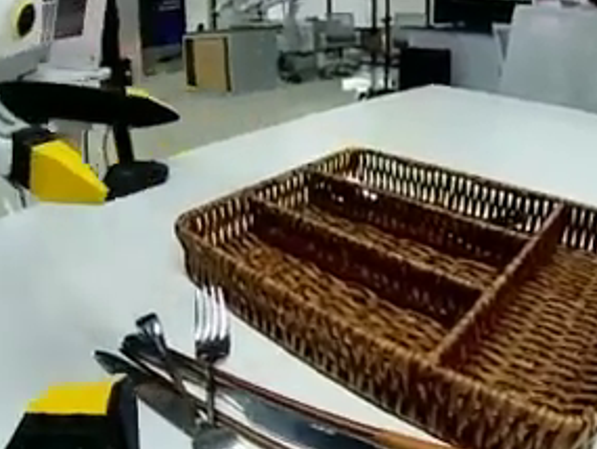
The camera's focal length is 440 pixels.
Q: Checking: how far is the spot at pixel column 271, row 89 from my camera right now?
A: 194.4 inches from the camera.
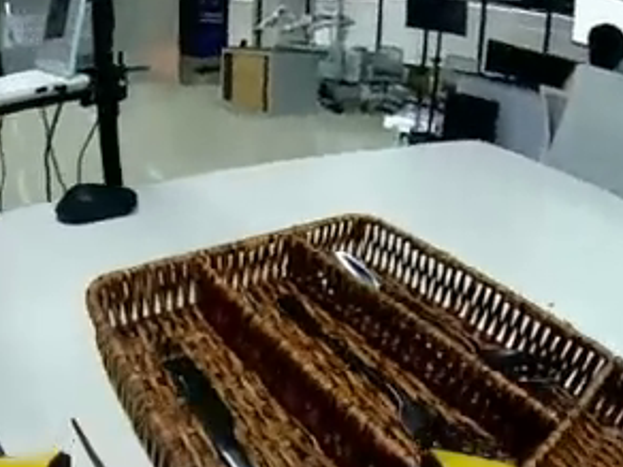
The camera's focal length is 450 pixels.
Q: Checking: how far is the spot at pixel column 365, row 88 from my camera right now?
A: 190.7 inches from the camera.
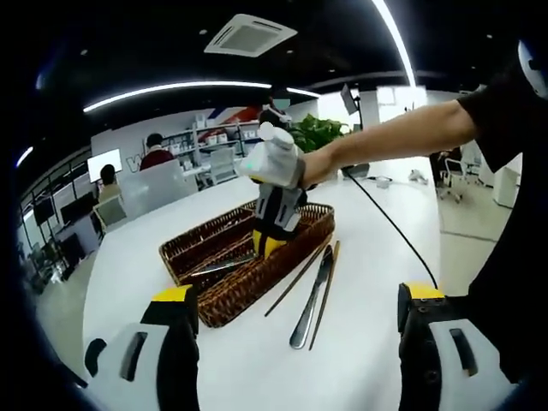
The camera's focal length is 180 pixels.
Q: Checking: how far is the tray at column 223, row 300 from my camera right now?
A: 7.8 inches from the camera.
